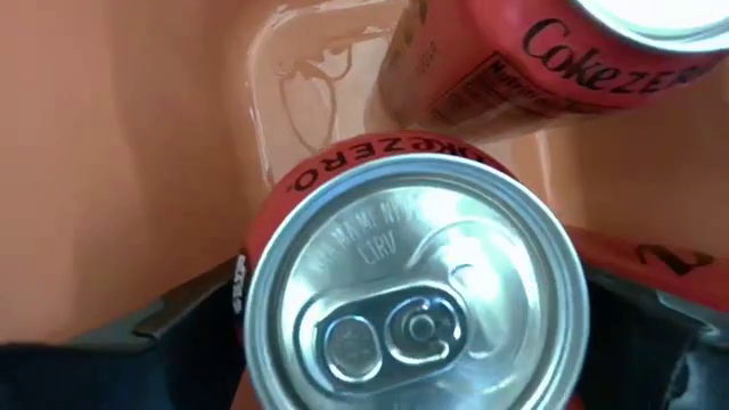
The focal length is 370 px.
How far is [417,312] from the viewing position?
68mm

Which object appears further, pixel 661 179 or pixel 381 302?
pixel 661 179

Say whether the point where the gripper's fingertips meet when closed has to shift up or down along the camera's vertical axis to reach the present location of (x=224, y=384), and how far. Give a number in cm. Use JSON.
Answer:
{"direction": "down", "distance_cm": 2.1}

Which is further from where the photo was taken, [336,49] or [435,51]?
[336,49]

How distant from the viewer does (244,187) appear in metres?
0.158

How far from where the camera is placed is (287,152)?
0.170 meters

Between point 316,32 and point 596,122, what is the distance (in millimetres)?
135

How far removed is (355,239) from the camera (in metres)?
0.069

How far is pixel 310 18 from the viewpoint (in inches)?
6.56

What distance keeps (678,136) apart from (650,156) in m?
0.014

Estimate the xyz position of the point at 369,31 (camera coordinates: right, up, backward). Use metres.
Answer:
(0.002, 0.080, -0.169)

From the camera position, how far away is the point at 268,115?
0.552 ft

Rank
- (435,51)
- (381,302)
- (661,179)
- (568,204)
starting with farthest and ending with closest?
(568,204) > (661,179) > (435,51) > (381,302)

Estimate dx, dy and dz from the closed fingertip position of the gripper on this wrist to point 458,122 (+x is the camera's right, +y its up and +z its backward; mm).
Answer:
(19, 46, -10)

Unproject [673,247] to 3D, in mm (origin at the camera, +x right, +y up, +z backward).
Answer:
(120, -16, -143)

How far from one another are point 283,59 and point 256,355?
138mm

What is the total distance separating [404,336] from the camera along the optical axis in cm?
6.8

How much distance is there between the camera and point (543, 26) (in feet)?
0.207

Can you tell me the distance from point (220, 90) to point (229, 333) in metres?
0.105

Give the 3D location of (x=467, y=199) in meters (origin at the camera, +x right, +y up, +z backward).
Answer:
(0.019, 0.001, -0.069)

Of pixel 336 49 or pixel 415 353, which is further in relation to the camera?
pixel 336 49

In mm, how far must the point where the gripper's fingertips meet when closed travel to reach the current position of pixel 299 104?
97

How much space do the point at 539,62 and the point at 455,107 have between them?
4.1 cm

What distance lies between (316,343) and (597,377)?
2.45 inches

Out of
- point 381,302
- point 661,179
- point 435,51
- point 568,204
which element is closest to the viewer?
point 381,302

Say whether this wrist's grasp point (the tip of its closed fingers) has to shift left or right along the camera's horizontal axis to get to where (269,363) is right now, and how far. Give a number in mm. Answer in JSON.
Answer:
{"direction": "left", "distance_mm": 28}

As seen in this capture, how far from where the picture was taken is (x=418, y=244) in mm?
69
